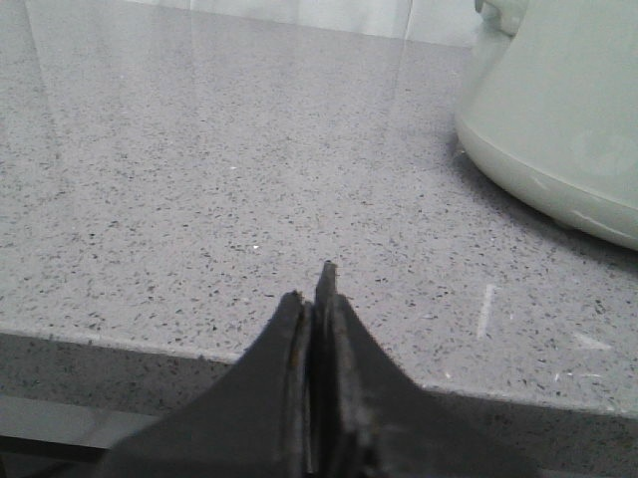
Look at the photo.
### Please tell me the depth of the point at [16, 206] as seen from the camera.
~24.7 centimeters

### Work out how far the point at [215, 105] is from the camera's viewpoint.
~40.3 centimeters

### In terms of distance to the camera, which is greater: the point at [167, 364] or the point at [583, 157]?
the point at [583, 157]

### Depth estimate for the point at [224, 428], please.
~6.1 centimeters

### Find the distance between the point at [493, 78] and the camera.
~28.6 centimeters

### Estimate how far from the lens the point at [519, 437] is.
~18.2 centimeters

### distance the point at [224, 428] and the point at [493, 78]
~27.4 centimeters

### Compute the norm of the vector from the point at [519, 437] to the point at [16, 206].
~25.1 centimeters

